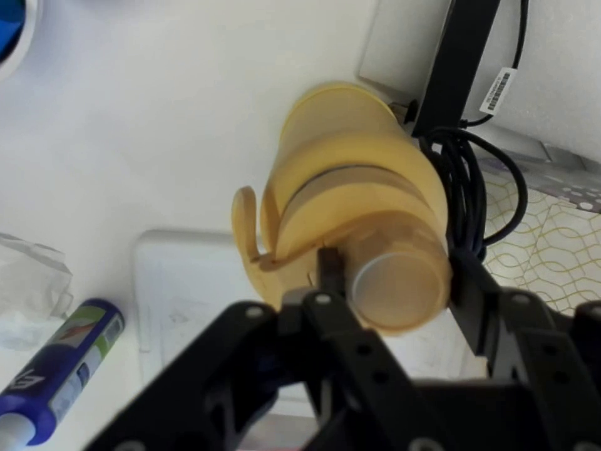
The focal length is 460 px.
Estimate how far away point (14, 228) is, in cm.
42.3
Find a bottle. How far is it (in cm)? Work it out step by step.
Position in the image: (28, 409)
Edge pixels: (28, 361), (73, 401)
Span in the image = sqrt((73 - 28)^2 + (401 - 361)^2) = 60 px
Actual span: about 4.7 cm
Depth = focal length * actual span / span in the image = 460 * 4.7 / 60 = 36.0 cm
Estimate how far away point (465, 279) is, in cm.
14.8
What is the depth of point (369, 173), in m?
0.183
